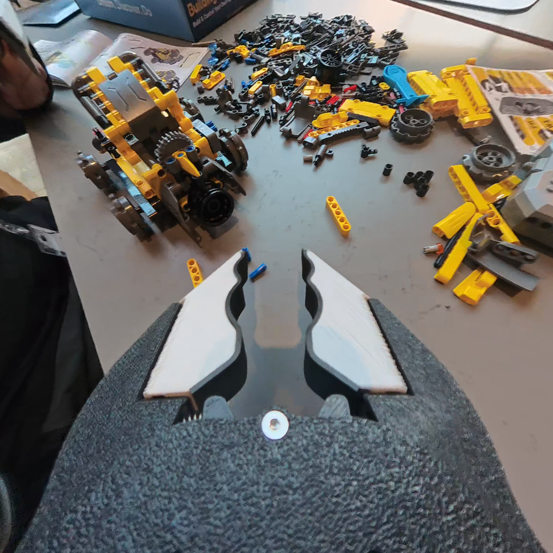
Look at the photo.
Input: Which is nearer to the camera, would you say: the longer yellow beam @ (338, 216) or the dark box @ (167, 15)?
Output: Should be the longer yellow beam.
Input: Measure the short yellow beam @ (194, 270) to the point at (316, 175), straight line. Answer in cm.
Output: It's about 14.8 cm.
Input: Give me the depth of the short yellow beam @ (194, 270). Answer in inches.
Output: About 7.5 in from the camera.
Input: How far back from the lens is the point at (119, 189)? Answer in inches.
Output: Looks like 9.7 in.
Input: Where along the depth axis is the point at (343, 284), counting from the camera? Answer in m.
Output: Around 0.104 m.
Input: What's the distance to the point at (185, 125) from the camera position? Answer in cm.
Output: Approximately 18.0 cm.
